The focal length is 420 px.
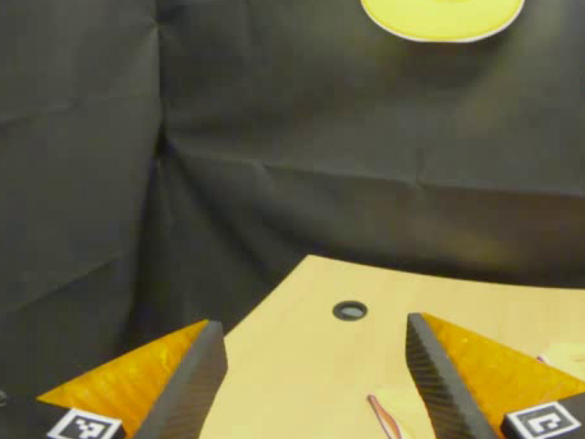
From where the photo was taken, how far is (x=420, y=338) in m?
0.137

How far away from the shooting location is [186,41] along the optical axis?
0.876 metres

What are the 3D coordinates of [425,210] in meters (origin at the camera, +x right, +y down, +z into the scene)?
(0.248, -0.013, 0.739)

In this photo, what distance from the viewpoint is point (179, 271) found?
113.0 centimetres

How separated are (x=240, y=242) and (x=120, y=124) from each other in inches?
16.86

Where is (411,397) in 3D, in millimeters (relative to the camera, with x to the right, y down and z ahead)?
(149, 276, 484)

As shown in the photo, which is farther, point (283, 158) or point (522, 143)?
point (283, 158)

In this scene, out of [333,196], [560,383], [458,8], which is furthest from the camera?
[333,196]

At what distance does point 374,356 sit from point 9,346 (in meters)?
0.728

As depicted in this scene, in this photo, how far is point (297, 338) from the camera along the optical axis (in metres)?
0.621

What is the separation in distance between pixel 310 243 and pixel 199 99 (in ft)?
1.503

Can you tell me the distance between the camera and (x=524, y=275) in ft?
2.279

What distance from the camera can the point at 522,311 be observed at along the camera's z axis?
609 mm

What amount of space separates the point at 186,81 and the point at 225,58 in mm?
135

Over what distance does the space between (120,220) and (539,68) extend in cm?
96.1

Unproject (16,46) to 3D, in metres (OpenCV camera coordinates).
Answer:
(-0.563, -0.348, 0.610)

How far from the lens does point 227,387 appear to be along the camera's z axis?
1.718 ft

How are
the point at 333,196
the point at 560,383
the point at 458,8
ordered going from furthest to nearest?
the point at 333,196
the point at 458,8
the point at 560,383

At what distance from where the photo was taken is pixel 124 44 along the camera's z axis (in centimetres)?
84.1

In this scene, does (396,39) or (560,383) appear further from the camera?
(396,39)

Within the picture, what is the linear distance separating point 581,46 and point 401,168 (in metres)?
0.421

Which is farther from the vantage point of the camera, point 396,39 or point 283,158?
point 283,158

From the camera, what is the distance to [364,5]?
661mm
